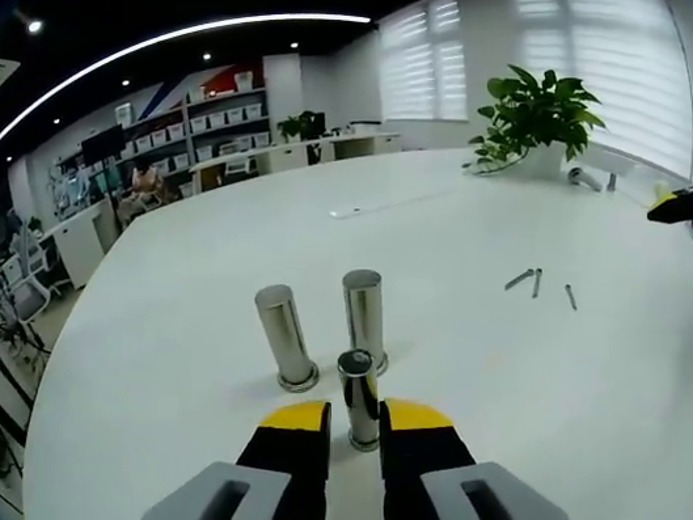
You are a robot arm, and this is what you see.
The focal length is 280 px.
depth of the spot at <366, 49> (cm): 368
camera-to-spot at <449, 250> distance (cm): 30
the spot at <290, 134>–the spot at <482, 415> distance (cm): 345
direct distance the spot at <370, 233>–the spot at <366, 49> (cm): 488
